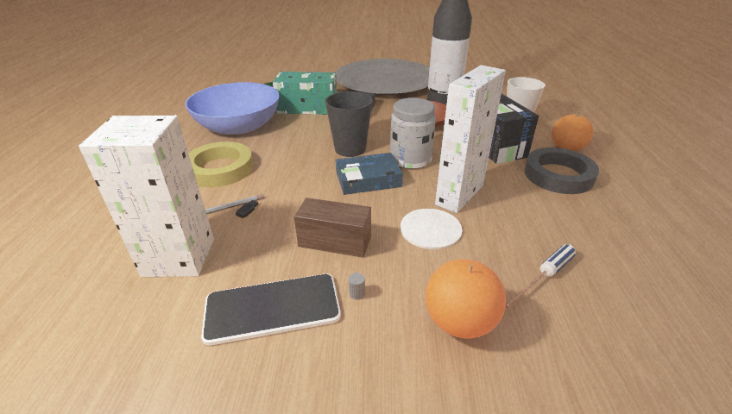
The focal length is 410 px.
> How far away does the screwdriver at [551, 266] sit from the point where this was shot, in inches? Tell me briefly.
19.7 inches.
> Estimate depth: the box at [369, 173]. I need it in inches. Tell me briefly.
About 25.8 inches from the camera.
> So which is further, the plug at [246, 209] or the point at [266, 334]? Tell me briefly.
The plug at [246, 209] is further.
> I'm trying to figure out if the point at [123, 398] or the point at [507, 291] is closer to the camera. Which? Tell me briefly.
That would be the point at [123, 398].
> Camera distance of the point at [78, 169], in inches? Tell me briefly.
Maybe 28.5 inches.
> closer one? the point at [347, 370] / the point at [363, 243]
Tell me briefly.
The point at [347, 370] is in front.
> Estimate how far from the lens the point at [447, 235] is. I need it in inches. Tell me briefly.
Approximately 22.4 inches.
